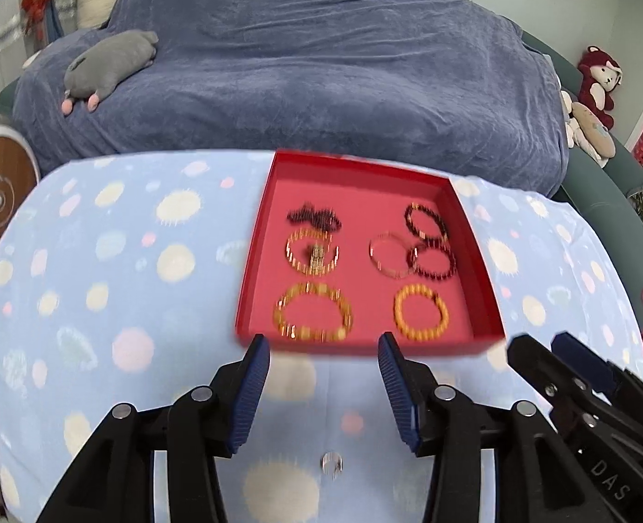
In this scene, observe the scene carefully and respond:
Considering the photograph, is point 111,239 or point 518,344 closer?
point 518,344

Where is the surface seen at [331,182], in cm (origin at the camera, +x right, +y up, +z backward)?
(1.3, 10.8, -37.8)

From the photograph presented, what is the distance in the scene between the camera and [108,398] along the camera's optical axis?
7.25 inches

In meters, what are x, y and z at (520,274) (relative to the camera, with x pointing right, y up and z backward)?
(0.289, -0.018, -0.339)

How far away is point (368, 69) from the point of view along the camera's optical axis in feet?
2.869

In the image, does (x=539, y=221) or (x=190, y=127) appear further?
(x=190, y=127)

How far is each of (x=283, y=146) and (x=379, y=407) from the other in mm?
760

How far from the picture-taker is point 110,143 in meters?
0.673

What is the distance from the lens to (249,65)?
81.5cm

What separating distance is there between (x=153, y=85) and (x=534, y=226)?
3.623 ft

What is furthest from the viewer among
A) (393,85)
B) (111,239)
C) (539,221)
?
(393,85)

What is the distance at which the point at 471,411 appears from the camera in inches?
2.60

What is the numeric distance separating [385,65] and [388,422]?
1.134 meters

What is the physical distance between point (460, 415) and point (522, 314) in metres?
0.321

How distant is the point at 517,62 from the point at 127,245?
1.597m

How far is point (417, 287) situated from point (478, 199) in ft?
0.789

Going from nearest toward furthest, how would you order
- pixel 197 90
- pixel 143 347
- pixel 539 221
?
pixel 143 347 → pixel 539 221 → pixel 197 90

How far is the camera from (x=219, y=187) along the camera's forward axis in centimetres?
36.1

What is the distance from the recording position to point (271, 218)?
33.4 cm

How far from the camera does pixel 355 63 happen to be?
2.886 ft

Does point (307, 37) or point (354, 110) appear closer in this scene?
point (354, 110)

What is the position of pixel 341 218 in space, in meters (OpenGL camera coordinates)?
(0.025, 0.053, -0.350)

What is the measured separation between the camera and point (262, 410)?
0.210m
